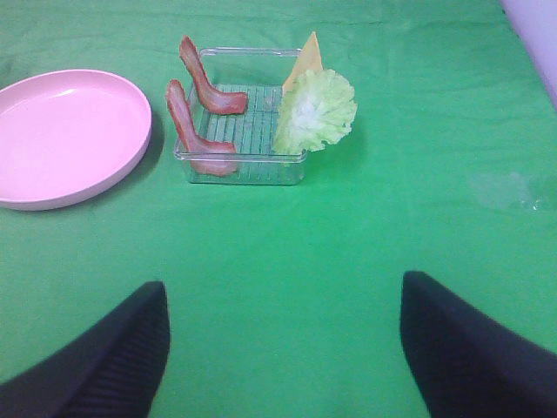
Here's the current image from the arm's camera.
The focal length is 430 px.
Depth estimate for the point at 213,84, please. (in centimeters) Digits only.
57.2
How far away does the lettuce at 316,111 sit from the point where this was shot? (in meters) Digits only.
0.446
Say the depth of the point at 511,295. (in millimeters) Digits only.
379
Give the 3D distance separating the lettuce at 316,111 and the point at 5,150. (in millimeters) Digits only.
339
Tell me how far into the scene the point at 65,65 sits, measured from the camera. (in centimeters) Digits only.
59.2
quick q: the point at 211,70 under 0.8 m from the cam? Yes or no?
Yes
